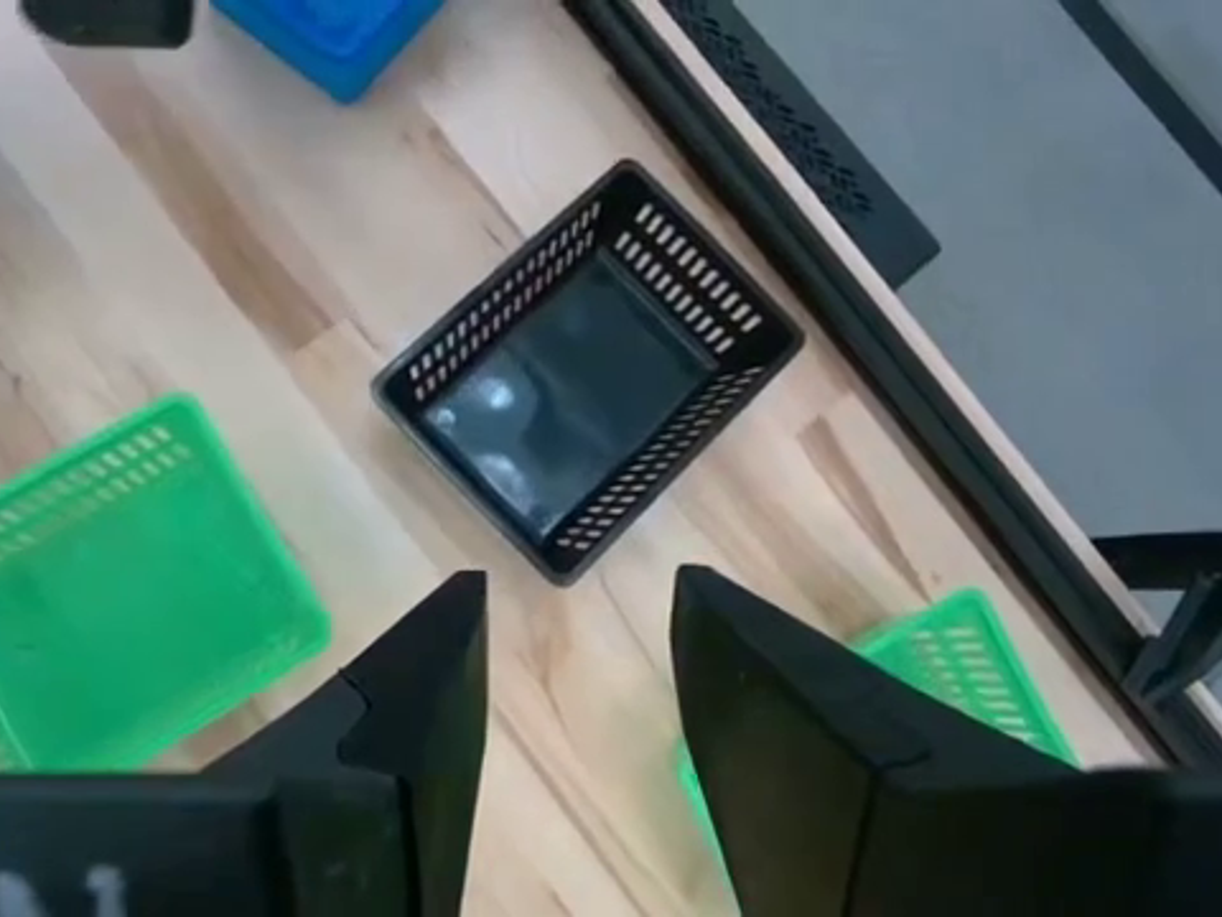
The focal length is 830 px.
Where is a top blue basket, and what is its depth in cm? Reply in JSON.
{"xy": [337, 39], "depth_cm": 38.1}
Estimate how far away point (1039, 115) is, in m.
1.454
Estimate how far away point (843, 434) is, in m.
0.419
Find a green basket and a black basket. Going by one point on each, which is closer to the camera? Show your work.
Green basket: pixel (82, 615), depth ~ 35.7 cm
Black basket: pixel (599, 357), depth ~ 40.7 cm
Depths: 35.7 < 40.7
Closer: green basket
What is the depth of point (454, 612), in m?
0.089
